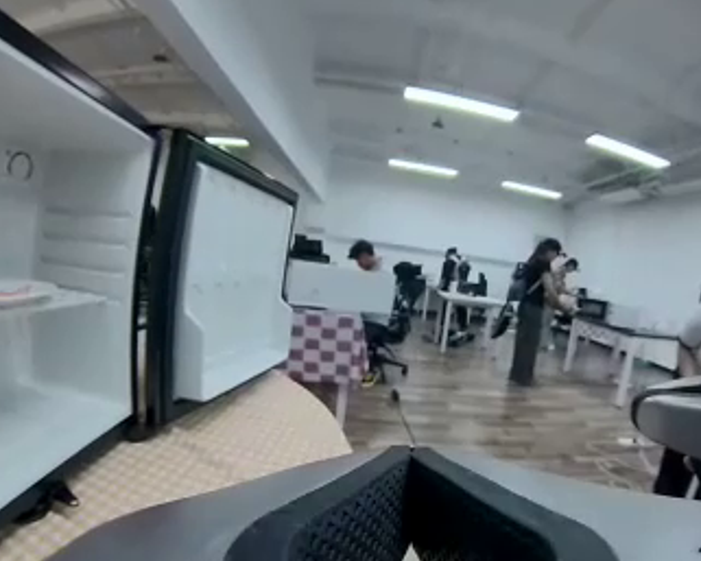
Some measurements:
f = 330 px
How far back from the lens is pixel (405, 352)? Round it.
approx. 357 cm
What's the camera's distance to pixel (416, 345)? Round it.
approx. 387 cm
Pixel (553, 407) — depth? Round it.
approx. 245 cm
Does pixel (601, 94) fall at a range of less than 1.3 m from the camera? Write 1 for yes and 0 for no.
0
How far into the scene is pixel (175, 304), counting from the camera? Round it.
approx. 49 cm
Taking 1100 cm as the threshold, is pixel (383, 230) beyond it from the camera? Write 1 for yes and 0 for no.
0
